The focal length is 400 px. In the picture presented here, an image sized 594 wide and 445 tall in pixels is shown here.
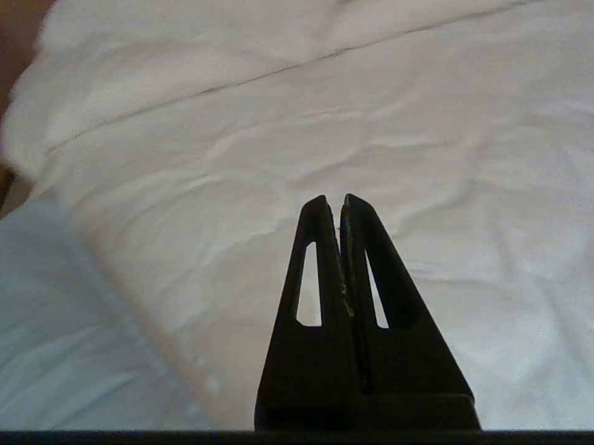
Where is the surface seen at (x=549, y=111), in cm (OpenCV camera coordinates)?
(46.1, -20.3, 70.9)

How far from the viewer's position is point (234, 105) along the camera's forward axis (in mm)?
887

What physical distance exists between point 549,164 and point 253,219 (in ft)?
1.613

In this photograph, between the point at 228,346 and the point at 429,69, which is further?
the point at 429,69

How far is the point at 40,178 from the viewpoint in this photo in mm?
884

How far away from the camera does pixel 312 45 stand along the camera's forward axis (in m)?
0.852

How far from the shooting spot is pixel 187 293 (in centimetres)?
59.5

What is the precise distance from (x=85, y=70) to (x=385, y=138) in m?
0.710

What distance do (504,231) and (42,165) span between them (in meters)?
0.914

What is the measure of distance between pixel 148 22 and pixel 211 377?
79.0cm

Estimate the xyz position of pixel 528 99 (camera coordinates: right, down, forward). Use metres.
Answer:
(0.440, -0.233, 0.738)

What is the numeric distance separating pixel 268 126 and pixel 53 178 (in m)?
0.466

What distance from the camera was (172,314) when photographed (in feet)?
1.894

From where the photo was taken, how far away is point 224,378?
0.502 metres

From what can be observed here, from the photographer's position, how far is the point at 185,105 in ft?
2.900

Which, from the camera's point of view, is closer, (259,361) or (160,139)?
(259,361)

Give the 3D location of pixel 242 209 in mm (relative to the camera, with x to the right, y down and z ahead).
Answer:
(-91, -22, 687)

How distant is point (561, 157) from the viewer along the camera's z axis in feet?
2.076

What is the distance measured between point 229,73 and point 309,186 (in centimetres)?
34.7

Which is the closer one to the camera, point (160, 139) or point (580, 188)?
point (580, 188)

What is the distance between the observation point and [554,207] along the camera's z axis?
0.575 m
